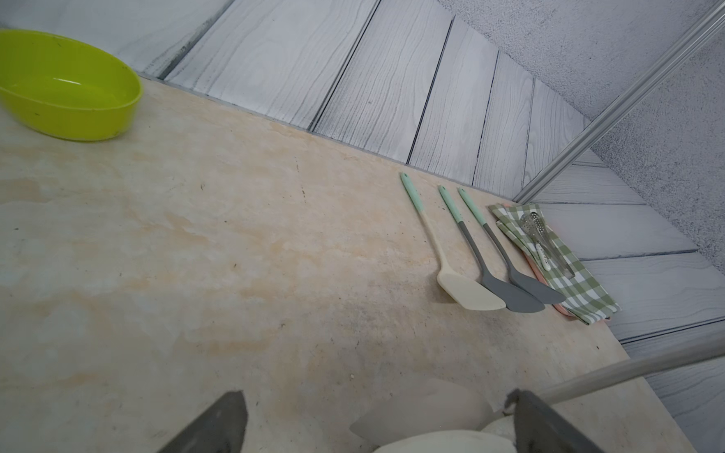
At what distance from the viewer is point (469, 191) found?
698 millimetres

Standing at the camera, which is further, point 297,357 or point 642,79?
point 642,79

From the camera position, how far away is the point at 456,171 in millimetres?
693

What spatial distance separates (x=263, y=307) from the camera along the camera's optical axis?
10.54 inches

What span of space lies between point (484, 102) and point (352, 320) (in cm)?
52.5

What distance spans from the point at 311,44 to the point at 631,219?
0.778 m

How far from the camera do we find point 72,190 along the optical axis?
25.5 cm

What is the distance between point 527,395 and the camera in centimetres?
8.4

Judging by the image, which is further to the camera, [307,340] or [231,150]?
[231,150]

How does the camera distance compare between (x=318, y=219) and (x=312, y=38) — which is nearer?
(x=318, y=219)

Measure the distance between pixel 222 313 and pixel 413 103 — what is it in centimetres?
47.8

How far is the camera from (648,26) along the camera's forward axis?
56.4 centimetres

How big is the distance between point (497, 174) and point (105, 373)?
81.0cm

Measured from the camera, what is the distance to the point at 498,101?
0.602 m

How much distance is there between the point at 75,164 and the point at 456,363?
450 mm

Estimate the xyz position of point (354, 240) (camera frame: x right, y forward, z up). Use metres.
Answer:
(-0.009, 0.386, -0.020)

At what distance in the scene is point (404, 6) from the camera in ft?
1.464

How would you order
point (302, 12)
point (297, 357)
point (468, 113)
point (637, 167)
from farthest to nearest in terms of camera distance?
point (637, 167), point (468, 113), point (302, 12), point (297, 357)

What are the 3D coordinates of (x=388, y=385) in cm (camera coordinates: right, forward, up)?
(2.7, 27.6, -15.4)

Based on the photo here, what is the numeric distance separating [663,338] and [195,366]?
0.849 meters

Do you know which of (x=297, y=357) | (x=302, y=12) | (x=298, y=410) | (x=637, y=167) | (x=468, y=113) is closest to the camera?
(x=298, y=410)

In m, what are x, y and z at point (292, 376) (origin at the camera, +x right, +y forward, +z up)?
(-0.062, 0.240, -0.126)

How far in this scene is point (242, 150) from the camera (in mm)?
393
